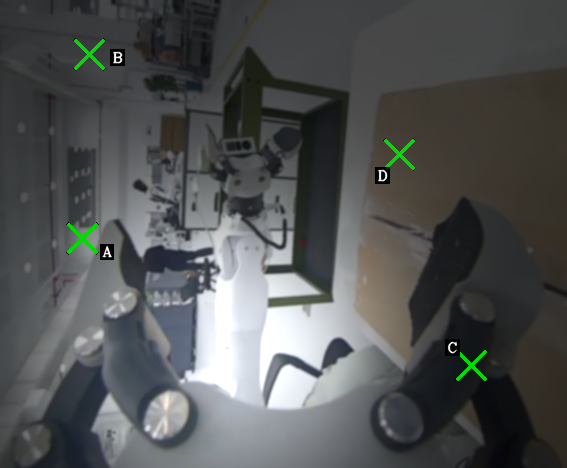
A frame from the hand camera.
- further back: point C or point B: point B
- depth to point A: 6.76 metres
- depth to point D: 0.27 metres
